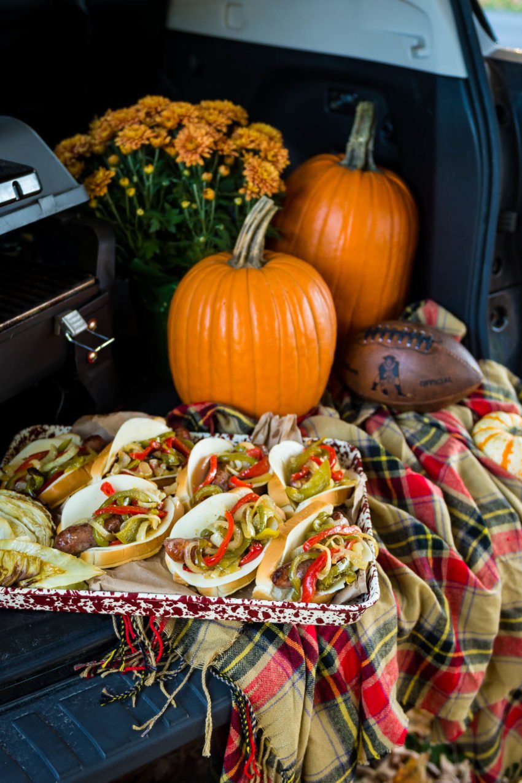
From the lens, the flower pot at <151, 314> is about 7 feet away.
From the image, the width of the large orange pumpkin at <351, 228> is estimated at 1 foot.
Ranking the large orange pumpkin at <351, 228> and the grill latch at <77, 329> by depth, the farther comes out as the large orange pumpkin.
